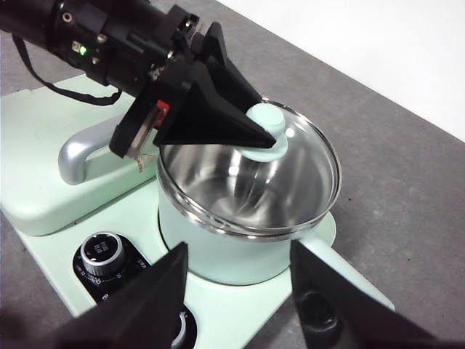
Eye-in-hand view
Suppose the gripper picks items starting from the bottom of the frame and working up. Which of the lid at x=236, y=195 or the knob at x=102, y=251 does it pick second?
The lid.
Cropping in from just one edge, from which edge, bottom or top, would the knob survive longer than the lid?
Top.
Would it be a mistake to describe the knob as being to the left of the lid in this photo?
No.
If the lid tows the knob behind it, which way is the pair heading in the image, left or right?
Right.
